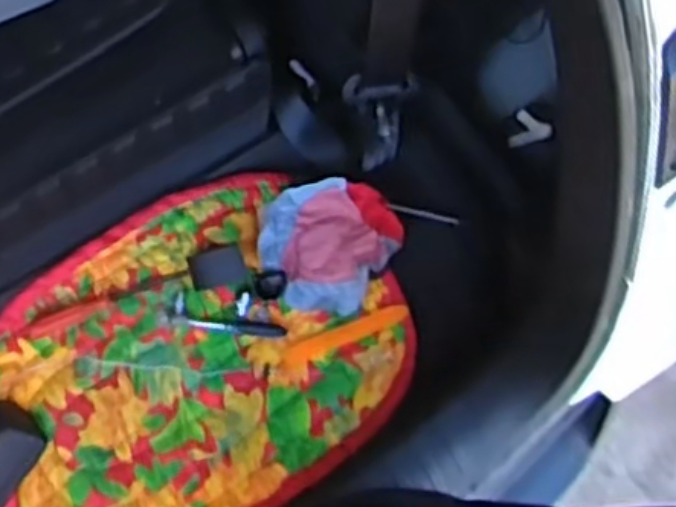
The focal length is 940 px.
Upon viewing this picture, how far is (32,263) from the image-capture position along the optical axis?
1.08 metres

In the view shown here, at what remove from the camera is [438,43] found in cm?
110.6

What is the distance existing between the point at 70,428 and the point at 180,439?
0.12 meters

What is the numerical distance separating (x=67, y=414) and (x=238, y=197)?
31.5 centimetres

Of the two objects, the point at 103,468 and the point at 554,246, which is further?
the point at 103,468

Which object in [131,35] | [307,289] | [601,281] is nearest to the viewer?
[601,281]

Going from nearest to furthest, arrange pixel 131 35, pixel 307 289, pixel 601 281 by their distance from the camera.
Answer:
pixel 601 281, pixel 131 35, pixel 307 289

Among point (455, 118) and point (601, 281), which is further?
point (455, 118)

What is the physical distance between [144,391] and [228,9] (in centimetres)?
43.8

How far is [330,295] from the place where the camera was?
108.9cm

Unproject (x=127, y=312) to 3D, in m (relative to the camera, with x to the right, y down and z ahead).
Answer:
(-0.245, 0.068, 1.087)

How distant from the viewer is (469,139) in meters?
1.15

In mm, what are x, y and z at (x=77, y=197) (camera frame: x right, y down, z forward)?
(-294, -63, 1041)

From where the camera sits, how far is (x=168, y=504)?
3.365ft

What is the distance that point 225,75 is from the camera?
1023 millimetres

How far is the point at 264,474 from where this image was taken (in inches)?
40.86

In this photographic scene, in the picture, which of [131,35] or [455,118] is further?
[455,118]

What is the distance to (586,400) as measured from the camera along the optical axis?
1.07 metres

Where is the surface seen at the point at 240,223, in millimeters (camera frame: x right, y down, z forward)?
(-116, -36, 1109)

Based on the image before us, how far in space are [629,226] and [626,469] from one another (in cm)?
124.4

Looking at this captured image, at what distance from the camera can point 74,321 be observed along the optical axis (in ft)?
3.52

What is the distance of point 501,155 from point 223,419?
0.47m

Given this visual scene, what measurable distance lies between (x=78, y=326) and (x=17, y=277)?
0.310 feet
